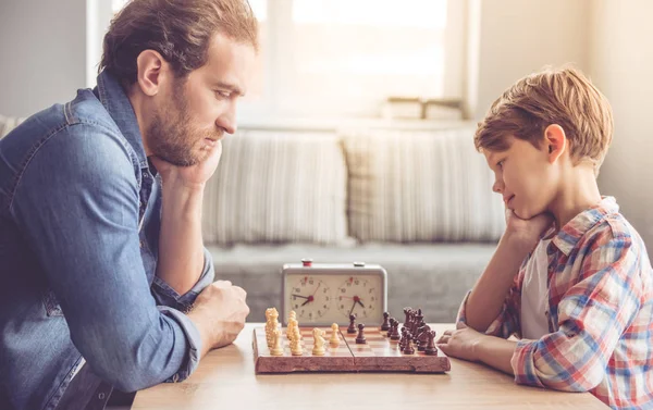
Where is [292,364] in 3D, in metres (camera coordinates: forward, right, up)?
(1.43, -0.06, -0.29)

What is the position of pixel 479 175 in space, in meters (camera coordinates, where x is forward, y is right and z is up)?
(3.99, 0.77, 0.15)

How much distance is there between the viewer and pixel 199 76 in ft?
5.48

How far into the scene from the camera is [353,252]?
3.76 m

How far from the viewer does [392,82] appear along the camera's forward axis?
462 cm

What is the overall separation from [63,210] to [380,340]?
665 millimetres

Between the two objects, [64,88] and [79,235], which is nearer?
[79,235]

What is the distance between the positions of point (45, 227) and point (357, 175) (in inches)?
108

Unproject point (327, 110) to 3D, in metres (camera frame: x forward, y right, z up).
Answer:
(4.62, 0.00, 0.55)

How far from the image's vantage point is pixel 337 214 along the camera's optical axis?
3.92 metres

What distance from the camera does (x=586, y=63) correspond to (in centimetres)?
446

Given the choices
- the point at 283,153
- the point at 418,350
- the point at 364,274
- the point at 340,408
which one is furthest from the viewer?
the point at 283,153

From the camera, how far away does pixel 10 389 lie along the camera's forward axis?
1.52 metres

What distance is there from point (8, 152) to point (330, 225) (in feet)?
8.33

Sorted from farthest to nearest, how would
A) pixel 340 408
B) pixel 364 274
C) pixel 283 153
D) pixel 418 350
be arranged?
pixel 283 153, pixel 364 274, pixel 418 350, pixel 340 408

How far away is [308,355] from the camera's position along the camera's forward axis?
145 centimetres

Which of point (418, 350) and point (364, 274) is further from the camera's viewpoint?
point (364, 274)

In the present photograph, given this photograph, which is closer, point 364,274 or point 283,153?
point 364,274

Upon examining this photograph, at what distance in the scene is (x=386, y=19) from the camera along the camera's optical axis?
4.58 meters

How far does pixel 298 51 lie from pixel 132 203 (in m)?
3.29

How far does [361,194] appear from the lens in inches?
157

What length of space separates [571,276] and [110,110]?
0.98m

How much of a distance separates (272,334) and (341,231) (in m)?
2.39
